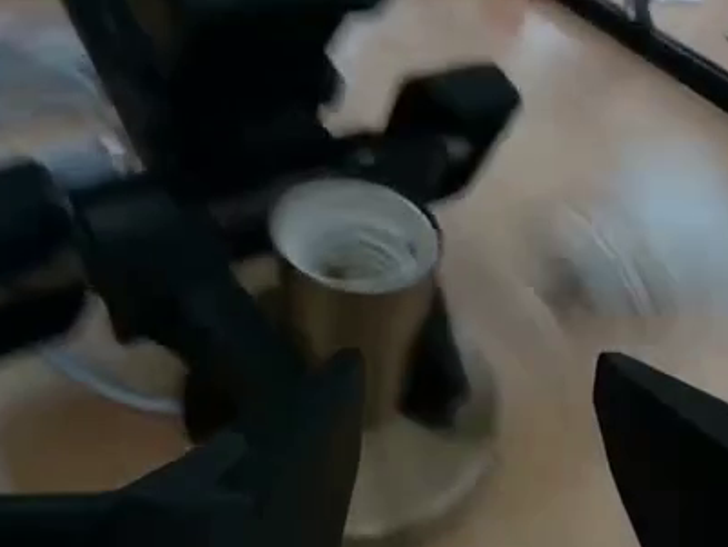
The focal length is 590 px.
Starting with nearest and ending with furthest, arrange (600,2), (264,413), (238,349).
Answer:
(264,413) < (238,349) < (600,2)

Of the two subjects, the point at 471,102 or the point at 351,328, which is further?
the point at 471,102

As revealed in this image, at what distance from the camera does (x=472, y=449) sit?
0.182 m

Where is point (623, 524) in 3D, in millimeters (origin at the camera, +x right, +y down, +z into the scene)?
(80, 77, 175)

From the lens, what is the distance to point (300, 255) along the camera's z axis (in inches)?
5.33

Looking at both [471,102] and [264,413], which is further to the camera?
[471,102]

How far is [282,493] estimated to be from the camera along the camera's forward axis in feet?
0.213

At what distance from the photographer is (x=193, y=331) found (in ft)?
0.437

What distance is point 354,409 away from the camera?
0.312 ft

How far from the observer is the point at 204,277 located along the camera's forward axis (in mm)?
136

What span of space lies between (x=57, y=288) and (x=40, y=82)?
194 millimetres

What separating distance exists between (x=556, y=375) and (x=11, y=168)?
17.9 centimetres

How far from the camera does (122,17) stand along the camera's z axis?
0.147m

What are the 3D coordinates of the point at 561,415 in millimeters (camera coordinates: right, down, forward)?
(69, 50, 202)

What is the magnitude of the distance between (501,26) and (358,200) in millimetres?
379

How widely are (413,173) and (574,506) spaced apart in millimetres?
113

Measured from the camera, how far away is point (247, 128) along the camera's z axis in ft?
0.552

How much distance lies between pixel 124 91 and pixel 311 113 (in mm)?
50

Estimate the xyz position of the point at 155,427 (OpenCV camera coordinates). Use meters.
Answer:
(-0.062, 0.046, 0.183)

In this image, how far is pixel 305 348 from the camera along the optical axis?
142 millimetres

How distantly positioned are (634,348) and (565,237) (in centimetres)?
6.7

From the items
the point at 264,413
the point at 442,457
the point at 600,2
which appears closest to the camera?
the point at 264,413
